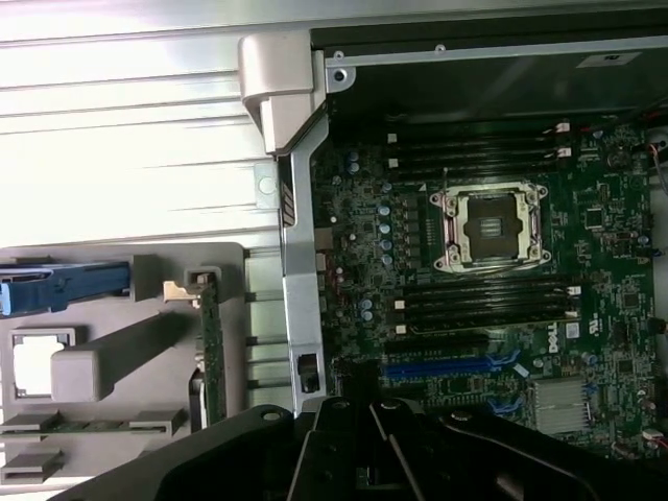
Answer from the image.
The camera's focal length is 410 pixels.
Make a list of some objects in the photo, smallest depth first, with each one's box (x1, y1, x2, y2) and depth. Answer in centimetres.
1. blue plastic part: [0, 262, 130, 317], 20.8 cm
2. silver CPU chip: [430, 182, 551, 273], 34.4 cm
3. blue plastic part: [385, 350, 520, 379], 34.5 cm
4. blue plastic part: [487, 397, 524, 415], 34.6 cm
5. green computer motherboard: [312, 118, 657, 457], 34.6 cm
6. green circuit board: [312, 125, 657, 457], 35.2 cm

